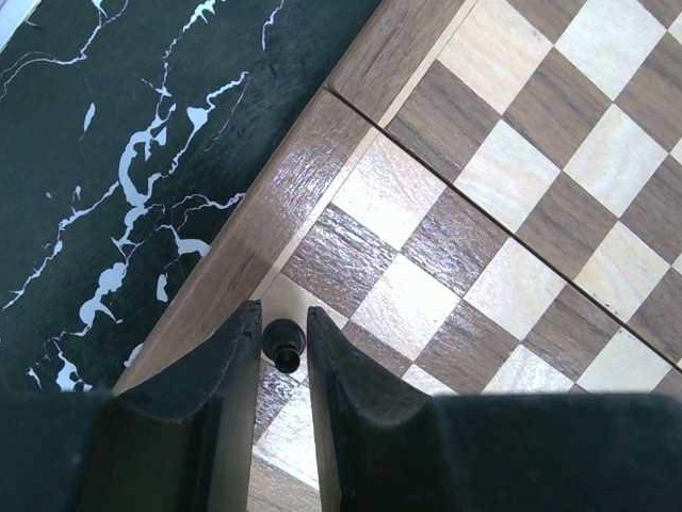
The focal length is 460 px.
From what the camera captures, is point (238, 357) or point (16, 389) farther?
point (16, 389)

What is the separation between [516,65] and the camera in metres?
0.164

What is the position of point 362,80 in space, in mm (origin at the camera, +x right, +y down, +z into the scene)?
(7, -58, 153)

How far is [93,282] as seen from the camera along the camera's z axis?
0.169 m

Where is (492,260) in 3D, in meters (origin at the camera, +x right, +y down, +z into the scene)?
(0.054, 0.002, 0.174)

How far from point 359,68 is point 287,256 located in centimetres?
6.6

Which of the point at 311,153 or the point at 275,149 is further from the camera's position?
the point at 275,149

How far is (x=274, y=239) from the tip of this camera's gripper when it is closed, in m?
0.026

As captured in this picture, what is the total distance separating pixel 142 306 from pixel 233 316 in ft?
0.221

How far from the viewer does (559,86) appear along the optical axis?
0.169 m

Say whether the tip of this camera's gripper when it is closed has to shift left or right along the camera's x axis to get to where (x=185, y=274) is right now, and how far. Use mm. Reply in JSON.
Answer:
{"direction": "left", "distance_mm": 42}

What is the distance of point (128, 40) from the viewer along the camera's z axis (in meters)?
0.158

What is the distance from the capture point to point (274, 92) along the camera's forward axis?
0.173 m

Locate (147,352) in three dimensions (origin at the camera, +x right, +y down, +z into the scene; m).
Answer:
(-0.068, 0.034, 0.154)

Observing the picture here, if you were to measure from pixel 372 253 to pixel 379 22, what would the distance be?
76 millimetres

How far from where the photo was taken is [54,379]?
0.565ft

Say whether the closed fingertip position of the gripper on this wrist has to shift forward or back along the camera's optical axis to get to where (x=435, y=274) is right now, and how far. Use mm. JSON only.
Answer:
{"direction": "forward", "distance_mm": 23}

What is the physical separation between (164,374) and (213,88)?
11.9 centimetres

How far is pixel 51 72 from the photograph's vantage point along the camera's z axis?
0.507 feet

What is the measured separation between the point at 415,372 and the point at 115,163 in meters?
0.137

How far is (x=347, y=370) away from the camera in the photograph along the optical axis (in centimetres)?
9.1

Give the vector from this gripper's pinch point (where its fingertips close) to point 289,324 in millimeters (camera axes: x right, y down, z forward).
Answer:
(1, 5, 10)

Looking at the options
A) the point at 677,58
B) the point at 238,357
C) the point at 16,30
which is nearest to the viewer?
the point at 238,357

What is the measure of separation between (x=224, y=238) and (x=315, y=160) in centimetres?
4.0

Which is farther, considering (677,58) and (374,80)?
(677,58)

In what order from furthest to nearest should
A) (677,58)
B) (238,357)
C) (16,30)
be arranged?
(677,58) > (16,30) > (238,357)

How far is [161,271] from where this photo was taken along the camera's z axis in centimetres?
17.4
